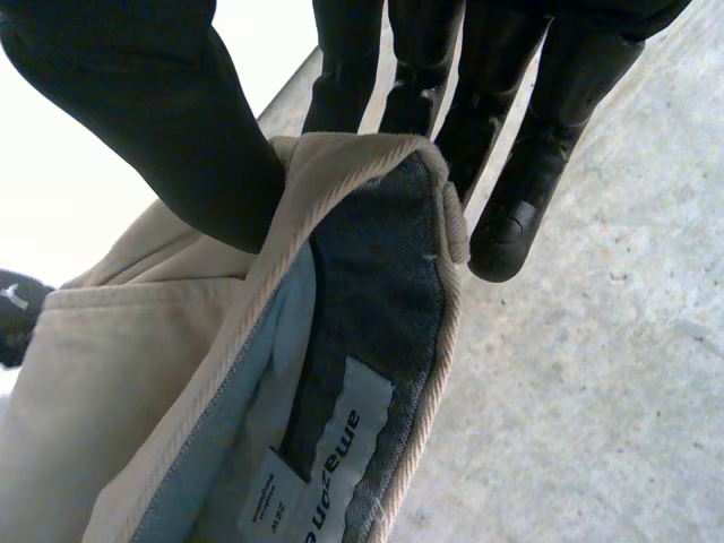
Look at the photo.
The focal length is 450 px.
Q1. Let me check the distance from point [703, 501] to point [698, 46]. (Unit: cm) Round it.
A1. Somewhere around 68 cm.

Q2. Is the camera more than 200 cm away from point [524, 513]? Answer yes or no.
A2. No

Q3. What is the distance between the camera and point [695, 139] (cm)? Round it.
A3. Depth: 68 cm.

Q4. Which is farther from the spot the photo was taken from, point [703, 501] or point [698, 46]?
A4. Point [698, 46], by depth.

Q5. Tell me the distance from the camera to point [548, 364]. (Unit: cm) Round it.
A5. That's 69 cm.

Q6. I'd like the distance from the camera to point [643, 281]. (Unit: cm) Round it.
A6. Close to 67 cm.

